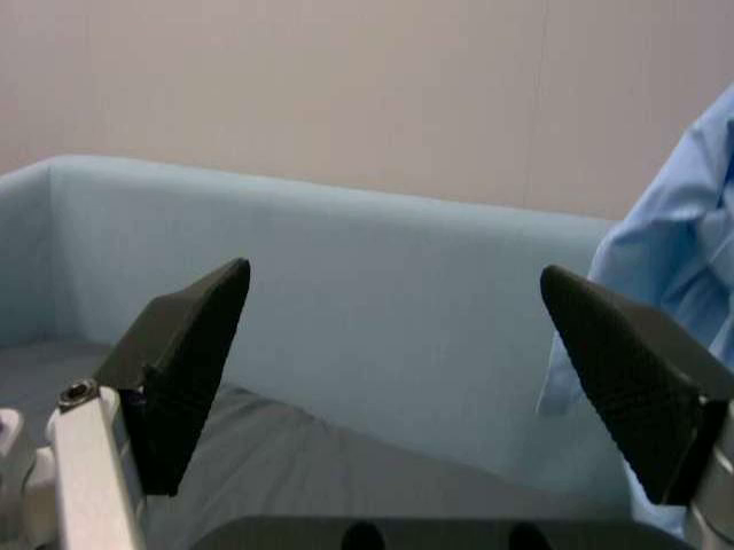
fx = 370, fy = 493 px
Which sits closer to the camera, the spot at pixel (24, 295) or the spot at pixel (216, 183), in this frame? The spot at pixel (216, 183).
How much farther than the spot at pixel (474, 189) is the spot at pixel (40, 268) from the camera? ~0.092 m.
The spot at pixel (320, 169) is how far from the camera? ~0.570 m.
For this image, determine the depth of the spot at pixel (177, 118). ~0.628 m.
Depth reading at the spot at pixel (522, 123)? ~0.486 m.
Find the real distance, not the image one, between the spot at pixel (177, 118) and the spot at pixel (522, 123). ~0.545 m.
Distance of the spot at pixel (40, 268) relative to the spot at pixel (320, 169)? ~0.478 m.
